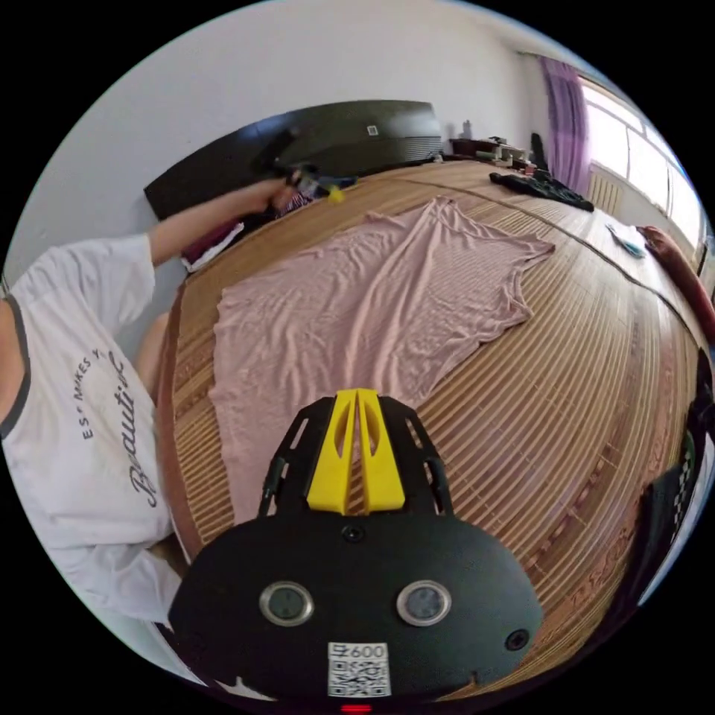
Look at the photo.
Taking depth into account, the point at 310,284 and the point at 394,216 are 14.6 in apart.
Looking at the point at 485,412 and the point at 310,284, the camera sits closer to the point at 485,412.
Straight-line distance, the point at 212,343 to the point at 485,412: 20.7 in.
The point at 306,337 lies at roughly 13.6 in from the camera.
